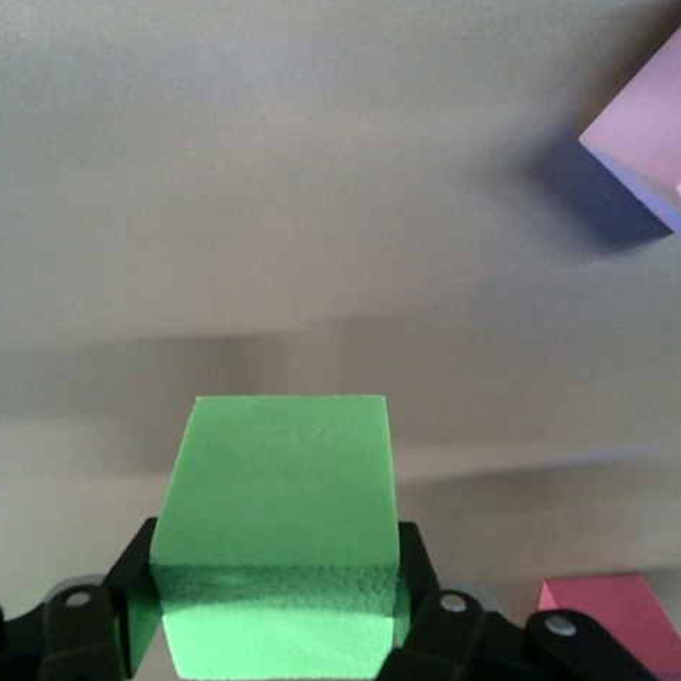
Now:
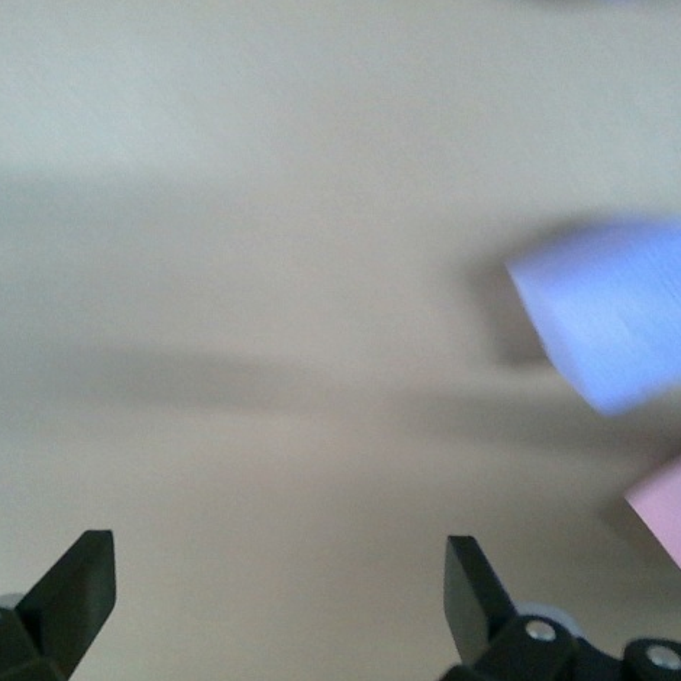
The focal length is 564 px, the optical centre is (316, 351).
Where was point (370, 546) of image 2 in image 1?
[198, 295]
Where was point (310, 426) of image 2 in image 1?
[34, 101]
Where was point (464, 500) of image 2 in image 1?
[319, 188]
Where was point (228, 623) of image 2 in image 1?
[45, 446]
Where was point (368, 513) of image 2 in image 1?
[179, 241]
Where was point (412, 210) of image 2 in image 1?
out of view
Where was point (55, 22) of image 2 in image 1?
out of view
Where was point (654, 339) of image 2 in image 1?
out of view
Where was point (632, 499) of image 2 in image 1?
[578, 133]
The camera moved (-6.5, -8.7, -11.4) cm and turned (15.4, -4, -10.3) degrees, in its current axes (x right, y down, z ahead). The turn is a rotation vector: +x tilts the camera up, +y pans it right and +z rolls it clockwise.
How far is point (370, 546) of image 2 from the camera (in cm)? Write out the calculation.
Match in image 1: (198, 295)
Lens distortion: small
Corrected for the turn = (198, 295) rotated by (-15.4, 4, 10.3) degrees = (236, 430)
Shift in x = 236 - 370 = -134 px
Pixels from centre = 236 - 316 = -80 px
Depth = (focal length × move right - pixels from centre × move ahead) / shift = (564 × (-6.5) - (-80) × (-11.4)) / (-134) = (-3666 - 912) / (-134) = -4578 / (-134) = 34.2 cm
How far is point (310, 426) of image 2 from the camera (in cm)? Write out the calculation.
Match in image 1: (34, 101)
Lens distortion: small
Corrected for the turn = (34, 101) rotated by (-15.4, 4, 10.3) degrees = (133, 234)
Shift in y = 234 - 426 = -192 px
Pixels from centre = 234 - 351 = -117 px
Depth = (focal length × move down - pixels from centre × move ahead) / shift = (564 × (-8.7) - (-117) × (-11.4)) / (-192) = (-4906.8 - 1333.8) / (-192) = -6240.6 / (-192) = 32.5 cm
